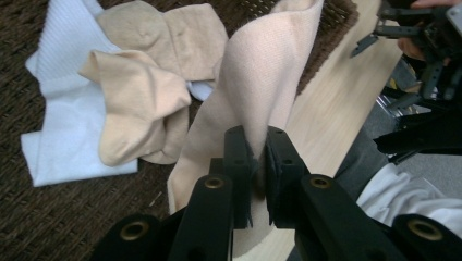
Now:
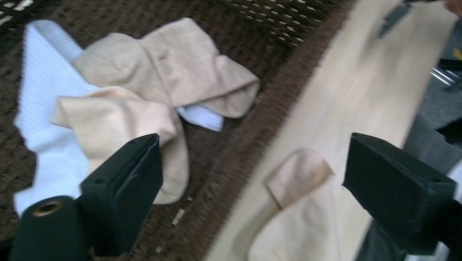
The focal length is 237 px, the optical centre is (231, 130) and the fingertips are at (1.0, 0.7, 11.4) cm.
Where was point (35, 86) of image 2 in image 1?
[58, 34]
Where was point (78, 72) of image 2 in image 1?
[102, 29]
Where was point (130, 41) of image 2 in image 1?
[154, 12]
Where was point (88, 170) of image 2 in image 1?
[104, 124]
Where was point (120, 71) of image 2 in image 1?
[142, 37]
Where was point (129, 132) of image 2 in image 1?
[151, 95]
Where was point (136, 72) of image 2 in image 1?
[156, 42]
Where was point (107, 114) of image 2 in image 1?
[133, 75]
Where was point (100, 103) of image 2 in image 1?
[129, 64]
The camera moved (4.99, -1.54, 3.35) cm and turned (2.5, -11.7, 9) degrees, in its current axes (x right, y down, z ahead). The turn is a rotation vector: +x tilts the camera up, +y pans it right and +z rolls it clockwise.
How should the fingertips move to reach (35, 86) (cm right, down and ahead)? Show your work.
Match in image 1: (58, 34)
Lens distortion: small
With the camera's turn undone = (58, 34) rotated by (-2.5, 11.7, -9) degrees = (115, 77)
Shift in x = 115 - 35 = 80 px
Pixels from centre = 115 - 231 = -116 px
Depth = (focal length * move right - pixels from centre * move ahead) / shift = (237 * 4.99 - (-116) * 3.35) / 80 = (1182.63 - (-388.6)) / 80 = 1571.23 / 80 = 19.6 cm
Right of the camera ≈ -16.4 cm
Down from the camera ≈ -3.7 cm
Offset = (right, down, depth) - fingertips = (-16.4, -3.7, 19.6) - (1.0, 0.7, 11.4) = (-17.4, -4.4, 8.2) cm
Between the fingers? no
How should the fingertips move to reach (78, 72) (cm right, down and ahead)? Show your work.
Match in image 1: (102, 29)
Lens distortion: small
With the camera's turn undone = (102, 29) rotated by (-2.5, 11.7, -9) degrees = (149, 65)
Shift in x = 149 - 78 = 71 px
Pixels from centre = 149 - 231 = -82 px
Depth = (focal length * move right - pixels from centre * move ahead) / shift = (237 * 4.99 - (-82) * 3.35) / 71 = (1182.63 - (-274.7)) / 71 = 1457.33 / 71 = 20.5 cm
Right of the camera = (x - centre x) * depth / focal length = (78 - 231) * 20.5 / 237 = -13.2 cm
Down from the camera = (y - centre y) * depth / focal length = (72 - 130) * 20.5 / 237 = -5.0 cm
Offset = (right, down, depth) - fingertips = (-13.2, -5.0, 20.5) - (1.0, 0.7, 11.4) = (-14.2, -5.7, 9.1) cm
Between the fingers? no
